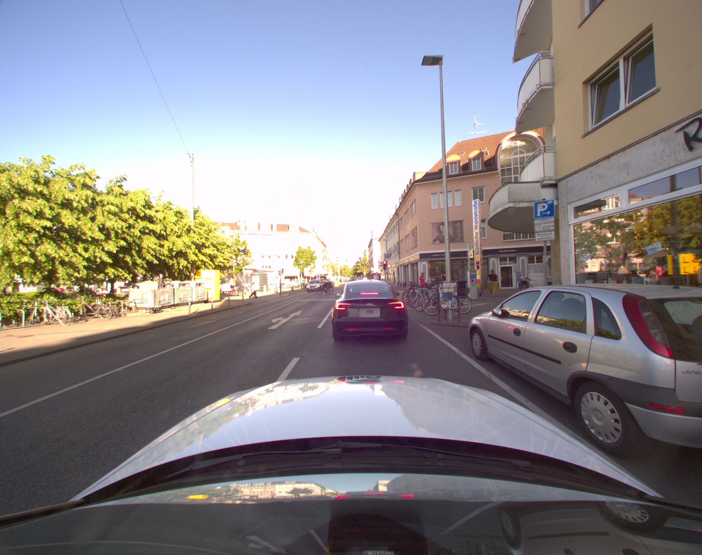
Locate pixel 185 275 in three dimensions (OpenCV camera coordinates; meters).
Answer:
(-12.77, -0.02, 19.70)

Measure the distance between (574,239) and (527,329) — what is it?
677 centimetres

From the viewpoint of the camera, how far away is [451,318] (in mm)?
8512

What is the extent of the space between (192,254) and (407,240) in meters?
24.5

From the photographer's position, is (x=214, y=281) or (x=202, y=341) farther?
(x=214, y=281)

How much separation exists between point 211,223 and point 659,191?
25.5m

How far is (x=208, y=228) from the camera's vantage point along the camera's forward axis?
20393mm

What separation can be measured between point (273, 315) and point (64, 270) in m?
8.53

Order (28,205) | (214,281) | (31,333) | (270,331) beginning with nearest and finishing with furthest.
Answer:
(270,331), (31,333), (28,205), (214,281)

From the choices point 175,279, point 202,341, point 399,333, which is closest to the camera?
point 399,333

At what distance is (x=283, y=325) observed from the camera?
8842 mm

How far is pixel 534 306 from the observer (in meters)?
3.31

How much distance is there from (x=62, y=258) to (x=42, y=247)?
4.10 ft

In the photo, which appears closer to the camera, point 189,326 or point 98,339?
point 98,339

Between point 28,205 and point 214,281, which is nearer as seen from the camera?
point 28,205

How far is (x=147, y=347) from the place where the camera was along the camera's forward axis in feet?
21.3

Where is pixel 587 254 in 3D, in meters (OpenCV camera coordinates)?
(7.19, -0.65, 8.15)

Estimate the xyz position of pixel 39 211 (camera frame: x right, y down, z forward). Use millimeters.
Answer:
(-11725, -2366, 9736)

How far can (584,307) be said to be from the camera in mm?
2597

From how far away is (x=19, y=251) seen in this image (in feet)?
31.5

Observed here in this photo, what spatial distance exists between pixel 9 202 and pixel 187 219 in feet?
29.2

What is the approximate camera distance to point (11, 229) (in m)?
9.64

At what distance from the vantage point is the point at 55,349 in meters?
6.72
